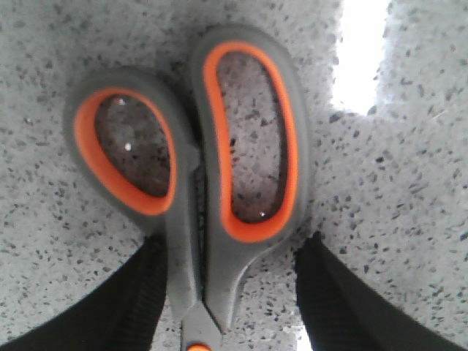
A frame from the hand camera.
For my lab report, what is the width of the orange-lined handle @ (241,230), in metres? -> 0.025
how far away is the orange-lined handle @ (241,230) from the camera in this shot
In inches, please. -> 4.8
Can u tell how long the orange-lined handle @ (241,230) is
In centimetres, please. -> 6.3
